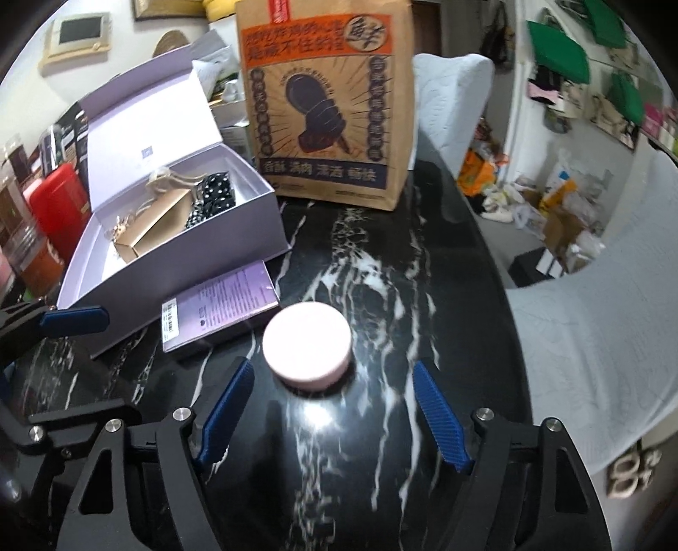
Are the camera and the open lilac gift box seen at (204,249) more than 400 millimetres apart?
Answer: No
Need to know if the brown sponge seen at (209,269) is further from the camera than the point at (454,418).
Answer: Not in view
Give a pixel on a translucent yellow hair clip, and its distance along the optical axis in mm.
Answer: No translucent yellow hair clip in view
Give a pixel on a round pink compact, and its distance along the optical axis in mm.
Answer: (307,346), 138 millimetres
camera to the flat purple eyeshadow box distance pls
I need it in mm.
Answer: 169
